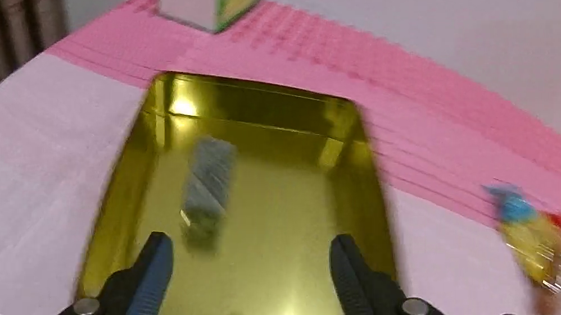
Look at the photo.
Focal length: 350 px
The longest visible dimension of the grey-wrapped snack is 7.9 cm.
The distance from the gold tin at pixel (375, 185) to the grey-wrapped snack at pixel (209, 188) is 11.5 cm.
The estimated width of the grey-wrapped snack is 2.9 cm.
The distance between the lens and the gold tin is 23.2 cm.
